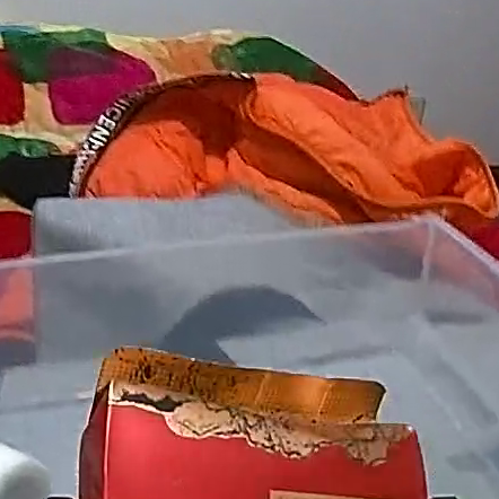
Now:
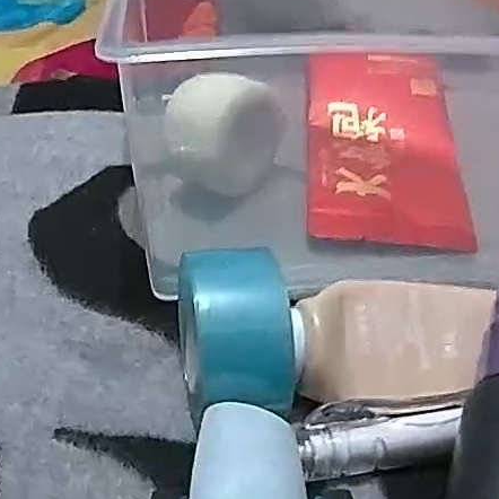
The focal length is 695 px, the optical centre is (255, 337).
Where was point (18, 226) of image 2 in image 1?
out of view
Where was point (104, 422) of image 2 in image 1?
out of view
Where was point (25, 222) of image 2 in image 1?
out of view
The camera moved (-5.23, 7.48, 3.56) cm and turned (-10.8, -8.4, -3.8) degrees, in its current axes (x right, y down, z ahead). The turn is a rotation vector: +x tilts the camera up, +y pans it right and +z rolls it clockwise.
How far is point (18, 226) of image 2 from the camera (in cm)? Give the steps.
Same point in image 1: out of view, so can't triangulate
Depth by eye ≈ 21.6 cm
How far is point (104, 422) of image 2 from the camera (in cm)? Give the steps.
Same point in image 1: out of view, so can't triangulate
Depth by eye ≈ 15.7 cm
